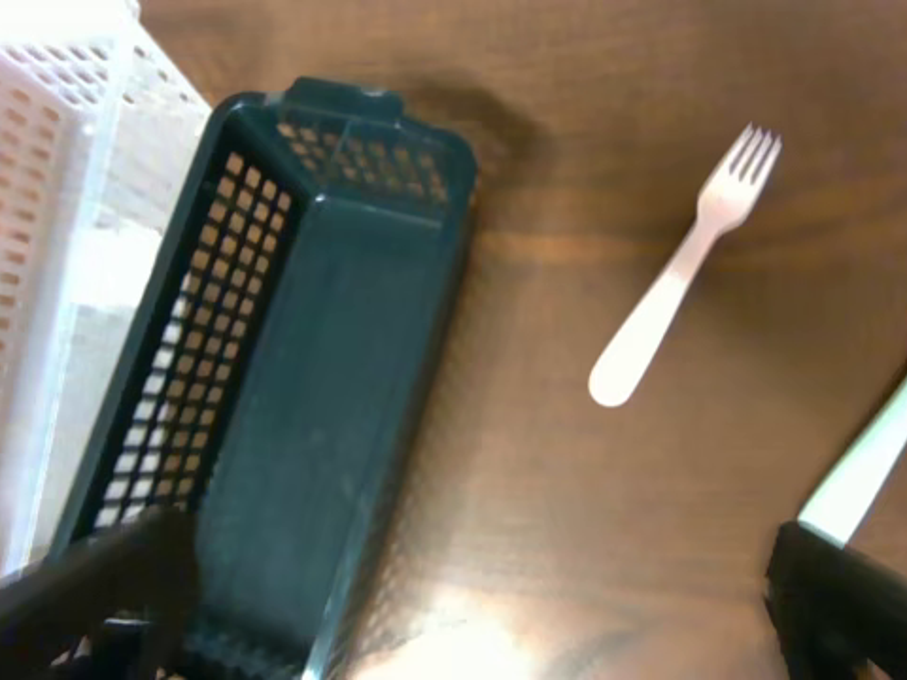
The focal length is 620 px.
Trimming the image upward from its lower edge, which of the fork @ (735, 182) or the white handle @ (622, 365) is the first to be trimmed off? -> the white handle
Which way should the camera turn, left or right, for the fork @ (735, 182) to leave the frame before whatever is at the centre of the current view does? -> left
